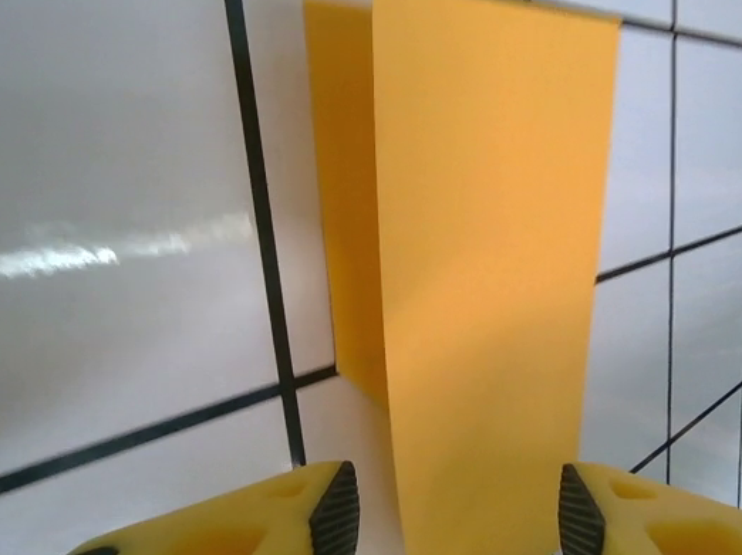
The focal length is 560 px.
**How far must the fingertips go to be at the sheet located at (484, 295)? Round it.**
about 0.07 meters

